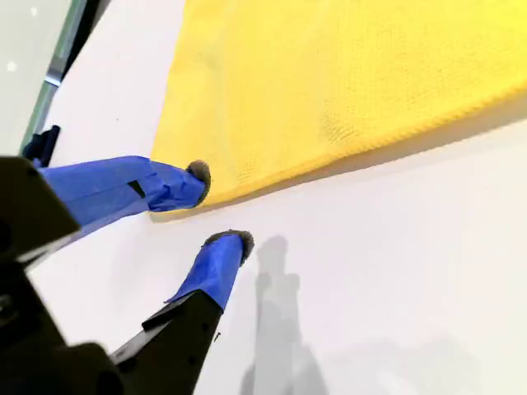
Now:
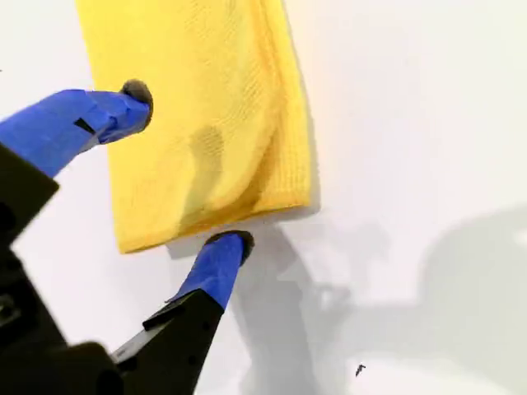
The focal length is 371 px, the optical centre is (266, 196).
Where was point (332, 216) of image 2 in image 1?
[228, 216]
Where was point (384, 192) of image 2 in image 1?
[260, 200]
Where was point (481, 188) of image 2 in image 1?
[311, 198]
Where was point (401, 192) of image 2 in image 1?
[269, 200]
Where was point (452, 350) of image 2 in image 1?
[272, 325]
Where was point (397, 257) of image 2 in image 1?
[256, 247]
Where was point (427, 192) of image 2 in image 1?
[283, 199]
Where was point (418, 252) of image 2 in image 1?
[269, 244]
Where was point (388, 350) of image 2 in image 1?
[234, 325]
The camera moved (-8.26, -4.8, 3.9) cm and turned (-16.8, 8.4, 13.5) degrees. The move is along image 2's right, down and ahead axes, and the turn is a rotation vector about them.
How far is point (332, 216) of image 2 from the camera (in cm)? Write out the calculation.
In image 1: (228, 216)
Lens distortion: small
With the camera's turn undone = (228, 216) rotated by (16.8, -8.4, -13.5) degrees = (163, 121)
Parallax in x = 163 - 332 = -169 px
Pixels from centre = 163 - 266 = -103 px
Depth = (focal length * move right - pixels from centre * move ahead) / parallax = (371 * (-8.26) - (-103) * 3.9) / (-169) = (-3064.46 - (-401.7)) / (-169) = -2662.76 / (-169) = 15.8 cm
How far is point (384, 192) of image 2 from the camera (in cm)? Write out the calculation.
In image 1: (260, 200)
Lens distortion: small
With the camera's turn undone = (260, 200) rotated by (16.8, -8.4, -13.5) degrees = (192, 97)
Parallax in x = 192 - 384 = -192 px
Pixels from centre = 192 - 266 = -74 px
Depth = (focal length * move right - pixels from centre * move ahead) / parallax = (371 * (-8.26) - (-74) * 3.9) / (-192) = (-3064.46 - (-288.6)) / (-192) = -2775.86 / (-192) = 14.5 cm
